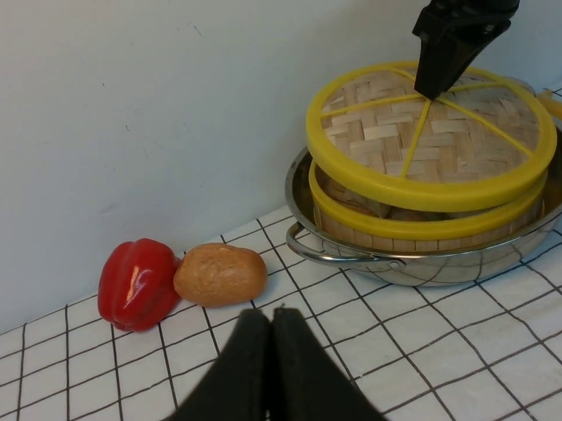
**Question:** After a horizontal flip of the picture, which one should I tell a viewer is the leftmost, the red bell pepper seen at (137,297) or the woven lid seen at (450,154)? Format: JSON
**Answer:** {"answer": "the woven lid"}

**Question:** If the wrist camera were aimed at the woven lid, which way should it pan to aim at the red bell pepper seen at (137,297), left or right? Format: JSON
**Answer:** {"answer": "left"}

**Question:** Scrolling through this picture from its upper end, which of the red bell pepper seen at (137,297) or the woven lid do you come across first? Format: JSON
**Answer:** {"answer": "the woven lid"}

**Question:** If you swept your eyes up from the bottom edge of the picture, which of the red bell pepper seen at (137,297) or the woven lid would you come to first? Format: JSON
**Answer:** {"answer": "the red bell pepper"}

